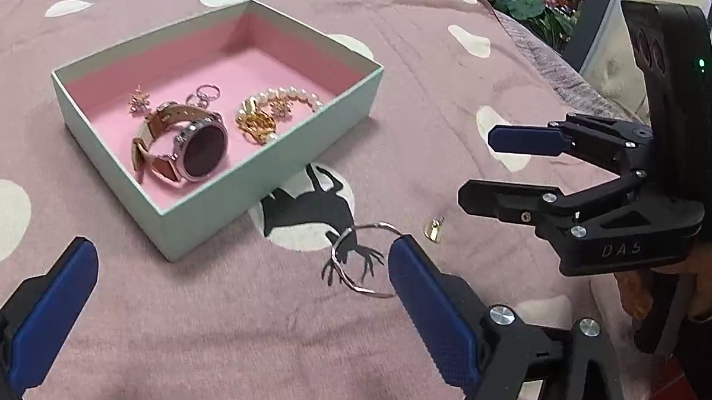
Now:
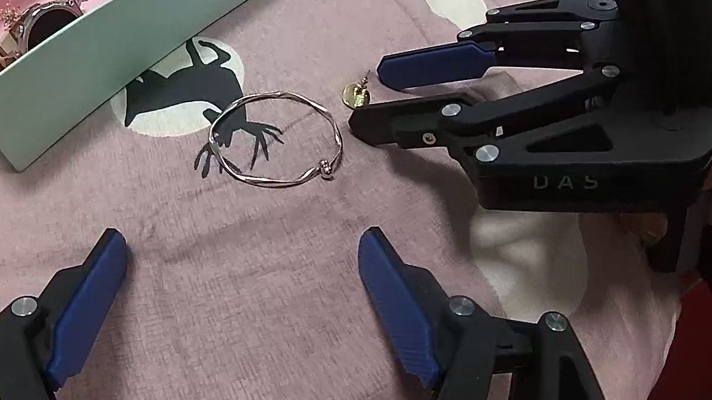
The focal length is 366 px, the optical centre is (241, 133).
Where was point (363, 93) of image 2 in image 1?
[440, 229]
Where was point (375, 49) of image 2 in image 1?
[449, 189]
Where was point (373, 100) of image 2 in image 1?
[444, 233]
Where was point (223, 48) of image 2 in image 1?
[337, 177]
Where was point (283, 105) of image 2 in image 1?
[383, 234]
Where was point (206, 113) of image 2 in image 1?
[328, 235]
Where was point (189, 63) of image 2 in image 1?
[311, 187]
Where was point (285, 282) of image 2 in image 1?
[383, 362]
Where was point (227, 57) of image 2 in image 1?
[340, 186]
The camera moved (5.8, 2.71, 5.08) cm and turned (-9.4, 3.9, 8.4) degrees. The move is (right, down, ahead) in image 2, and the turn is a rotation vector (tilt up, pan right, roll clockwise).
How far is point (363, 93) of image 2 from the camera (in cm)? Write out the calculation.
Same point in image 1: (440, 229)
Lens distortion: too large to triangulate
Depth ≈ 16.5 cm
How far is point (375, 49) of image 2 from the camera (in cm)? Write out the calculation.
Same point in image 1: (449, 189)
Lens distortion: too large to triangulate
Depth ≈ 18.7 cm
